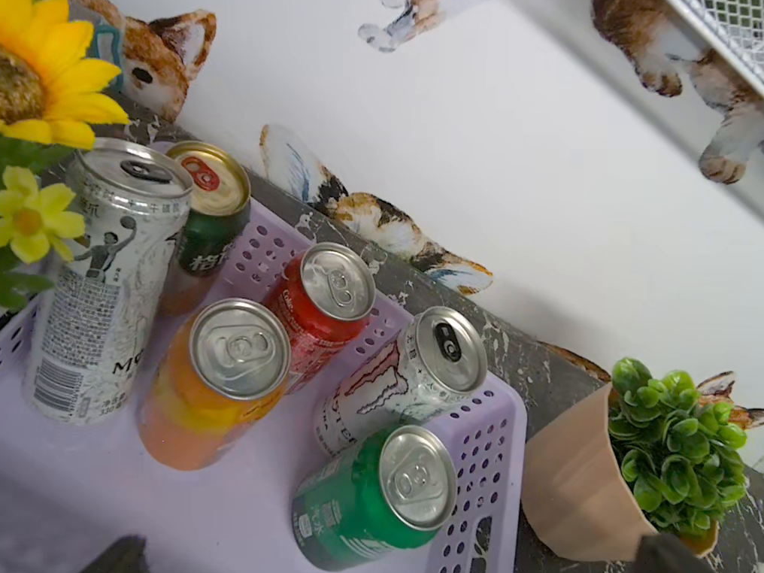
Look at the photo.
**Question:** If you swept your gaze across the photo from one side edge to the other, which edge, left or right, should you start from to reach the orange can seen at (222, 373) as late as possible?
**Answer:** right

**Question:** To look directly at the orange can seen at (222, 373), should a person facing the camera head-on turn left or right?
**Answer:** right

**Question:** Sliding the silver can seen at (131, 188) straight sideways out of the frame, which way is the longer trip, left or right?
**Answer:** right

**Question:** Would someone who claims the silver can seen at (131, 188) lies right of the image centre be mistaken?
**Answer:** yes

